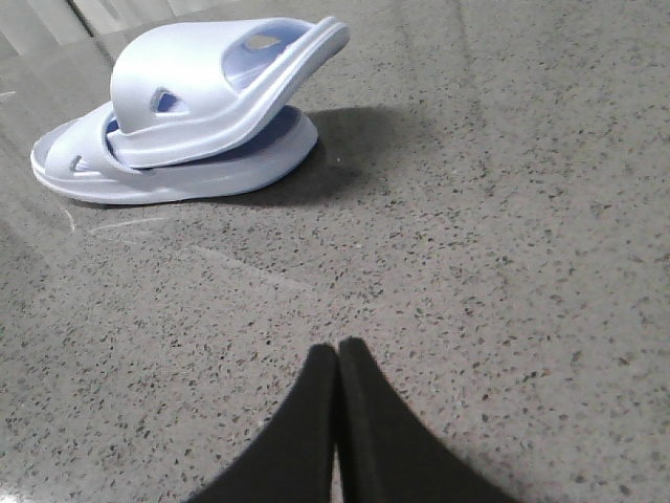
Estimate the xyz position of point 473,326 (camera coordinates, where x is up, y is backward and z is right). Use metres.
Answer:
(-0.032, -0.193, 0.051)

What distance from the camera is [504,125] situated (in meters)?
0.280

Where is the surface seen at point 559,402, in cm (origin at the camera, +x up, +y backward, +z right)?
(-5.1, -16.2, 6.9)

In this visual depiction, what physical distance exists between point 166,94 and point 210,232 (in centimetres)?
8.1

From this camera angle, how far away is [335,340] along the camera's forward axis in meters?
0.213

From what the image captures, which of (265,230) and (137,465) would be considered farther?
(265,230)

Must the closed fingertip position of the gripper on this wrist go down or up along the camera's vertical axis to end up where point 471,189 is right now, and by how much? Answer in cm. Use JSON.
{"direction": "up", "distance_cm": 5.7}

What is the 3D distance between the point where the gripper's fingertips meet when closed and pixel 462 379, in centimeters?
7.7

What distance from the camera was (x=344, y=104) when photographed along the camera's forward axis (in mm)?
368

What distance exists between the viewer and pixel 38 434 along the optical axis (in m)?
0.236

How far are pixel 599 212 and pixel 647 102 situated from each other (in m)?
0.080

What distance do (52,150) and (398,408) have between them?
376 millimetres

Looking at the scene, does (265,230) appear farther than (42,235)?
No

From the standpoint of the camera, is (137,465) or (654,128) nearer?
(137,465)

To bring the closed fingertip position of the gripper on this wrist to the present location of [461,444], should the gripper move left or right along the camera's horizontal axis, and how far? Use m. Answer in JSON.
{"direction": "right", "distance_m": 0.038}

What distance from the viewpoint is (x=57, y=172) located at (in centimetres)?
37.2

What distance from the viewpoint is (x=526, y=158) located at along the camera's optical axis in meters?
0.252

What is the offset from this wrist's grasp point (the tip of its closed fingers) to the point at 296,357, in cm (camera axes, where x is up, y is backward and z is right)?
(-1.7, -9.6, -1.8)

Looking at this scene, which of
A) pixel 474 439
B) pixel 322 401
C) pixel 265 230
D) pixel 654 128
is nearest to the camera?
pixel 322 401

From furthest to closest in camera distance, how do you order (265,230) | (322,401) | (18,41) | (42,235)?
(18,41) > (42,235) > (265,230) > (322,401)

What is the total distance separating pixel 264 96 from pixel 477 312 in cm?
13.6

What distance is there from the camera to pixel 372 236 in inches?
9.92

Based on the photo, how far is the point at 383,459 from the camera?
0.070 meters

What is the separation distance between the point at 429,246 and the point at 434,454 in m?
0.166

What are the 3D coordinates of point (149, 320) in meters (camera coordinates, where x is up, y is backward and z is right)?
(-0.041, -0.268, -0.099)

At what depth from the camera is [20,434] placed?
240mm

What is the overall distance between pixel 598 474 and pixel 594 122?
174 millimetres
